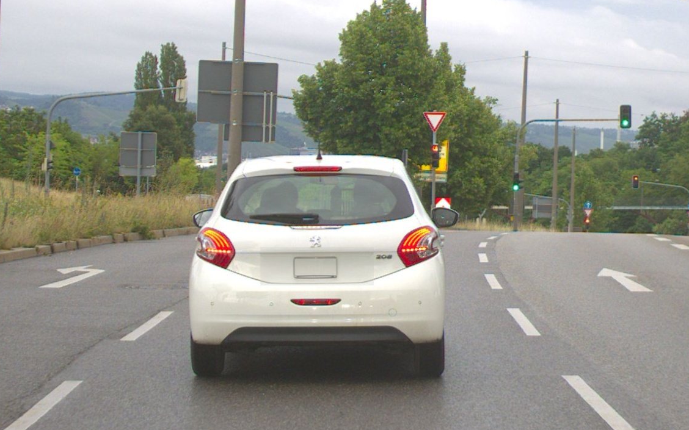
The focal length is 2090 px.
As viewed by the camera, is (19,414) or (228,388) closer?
(19,414)

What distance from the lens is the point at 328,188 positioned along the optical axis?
12.7 m

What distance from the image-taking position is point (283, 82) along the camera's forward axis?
60.8m

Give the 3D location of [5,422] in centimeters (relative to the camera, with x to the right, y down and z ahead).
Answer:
(-187, 114, 1162)

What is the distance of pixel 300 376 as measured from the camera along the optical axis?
12740 mm

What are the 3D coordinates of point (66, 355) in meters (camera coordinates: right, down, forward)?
(-2.04, 1.02, 15.48)

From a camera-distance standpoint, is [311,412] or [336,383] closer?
[311,412]

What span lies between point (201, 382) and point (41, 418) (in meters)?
1.32

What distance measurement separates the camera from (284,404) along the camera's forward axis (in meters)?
12.6

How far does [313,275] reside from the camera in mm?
12708

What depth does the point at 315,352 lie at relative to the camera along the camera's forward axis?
12.7 m

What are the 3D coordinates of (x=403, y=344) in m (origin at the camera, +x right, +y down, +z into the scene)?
(0.36, 0.78, 12.65)

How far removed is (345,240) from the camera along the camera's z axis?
12774 millimetres

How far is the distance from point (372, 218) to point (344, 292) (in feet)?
1.75

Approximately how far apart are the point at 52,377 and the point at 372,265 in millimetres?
2549

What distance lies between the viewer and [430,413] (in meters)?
12.5

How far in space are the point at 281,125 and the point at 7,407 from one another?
48530 millimetres

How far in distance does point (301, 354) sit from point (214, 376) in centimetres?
63

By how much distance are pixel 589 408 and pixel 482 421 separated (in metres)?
0.74

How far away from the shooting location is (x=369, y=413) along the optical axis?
481 inches

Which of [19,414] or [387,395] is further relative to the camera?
[387,395]
